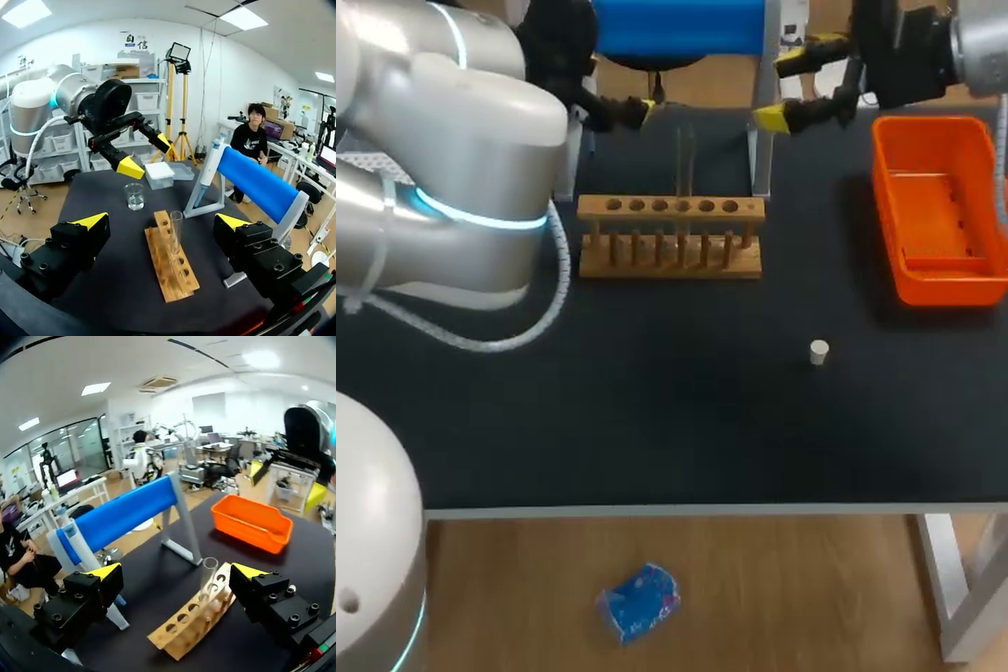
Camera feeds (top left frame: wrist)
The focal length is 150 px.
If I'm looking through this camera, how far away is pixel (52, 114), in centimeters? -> 139.1 cm or so.
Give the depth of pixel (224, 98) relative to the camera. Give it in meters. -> I'd say 2.578 m.
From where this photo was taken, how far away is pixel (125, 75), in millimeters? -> Depth: 1660 mm.
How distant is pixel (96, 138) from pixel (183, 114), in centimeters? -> Around 199.6 cm.
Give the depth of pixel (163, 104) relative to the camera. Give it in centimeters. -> Its depth is about 201.7 cm.
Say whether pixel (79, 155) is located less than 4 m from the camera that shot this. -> Yes
